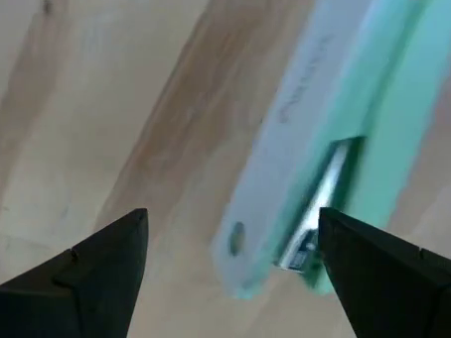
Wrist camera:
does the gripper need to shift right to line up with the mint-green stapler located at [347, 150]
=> Yes
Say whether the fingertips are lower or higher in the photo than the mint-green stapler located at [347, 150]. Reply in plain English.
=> The fingertips are lower in the photo.
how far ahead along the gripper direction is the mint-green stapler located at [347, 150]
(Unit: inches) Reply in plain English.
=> 0.4 inches or so.
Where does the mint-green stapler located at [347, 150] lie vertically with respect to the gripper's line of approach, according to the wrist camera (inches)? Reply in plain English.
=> 0.8 inches up relative to the gripper axis.
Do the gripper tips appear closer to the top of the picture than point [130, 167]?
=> No.
